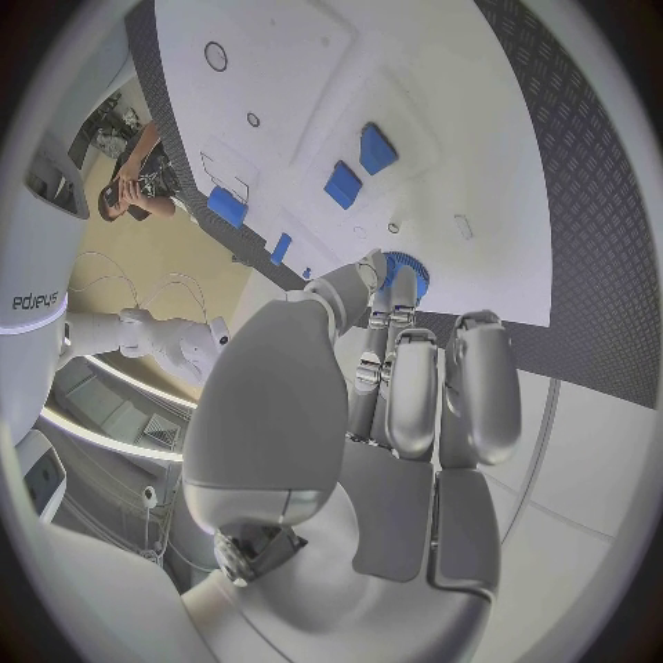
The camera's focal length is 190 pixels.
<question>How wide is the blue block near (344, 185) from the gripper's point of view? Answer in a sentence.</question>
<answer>That'd be about 21 millimetres.</answer>
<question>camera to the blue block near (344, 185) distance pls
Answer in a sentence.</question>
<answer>I'd say 115 millimetres.</answer>
